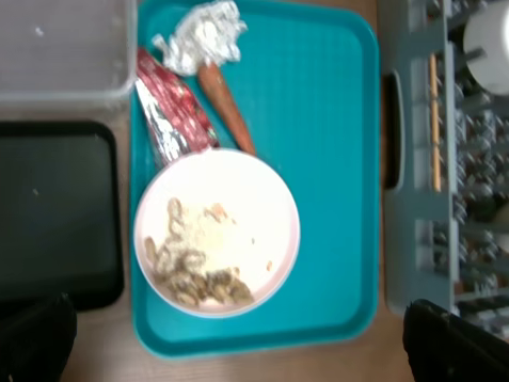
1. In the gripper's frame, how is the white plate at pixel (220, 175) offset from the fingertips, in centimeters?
Shift 2.4 cm left, 8.7 cm down and 29.3 cm forward.
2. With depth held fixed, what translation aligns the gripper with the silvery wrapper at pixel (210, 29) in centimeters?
Correction is 3.3 cm left and 6.5 cm up.
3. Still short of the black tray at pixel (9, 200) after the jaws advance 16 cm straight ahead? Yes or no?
Yes.
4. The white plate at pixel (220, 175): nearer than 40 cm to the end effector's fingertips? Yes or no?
Yes.
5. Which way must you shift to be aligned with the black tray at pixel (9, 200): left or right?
Should be left.
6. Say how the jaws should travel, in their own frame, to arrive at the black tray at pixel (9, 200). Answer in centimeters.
Measured from the fingertips in the gripper frame, the black tray at pixel (9, 200) lies 23.7 cm left, 9.1 cm down and 24.0 cm forward.
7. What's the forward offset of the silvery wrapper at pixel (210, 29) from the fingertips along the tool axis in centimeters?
33.5 cm or so.
